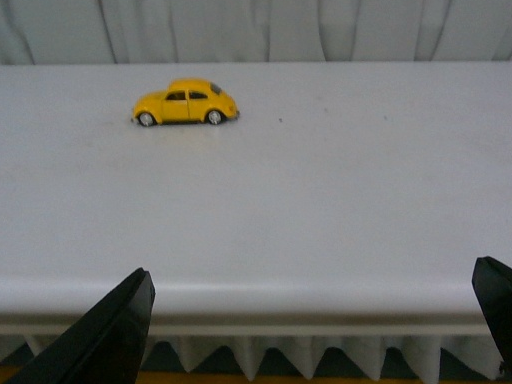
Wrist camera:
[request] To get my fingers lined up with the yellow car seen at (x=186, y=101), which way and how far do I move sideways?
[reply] left 10.0 cm
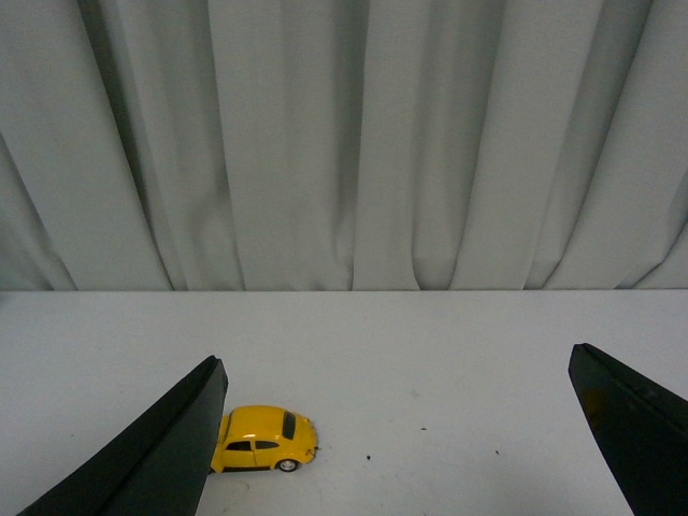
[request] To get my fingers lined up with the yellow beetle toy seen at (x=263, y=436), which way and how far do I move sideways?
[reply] left 7.2 cm
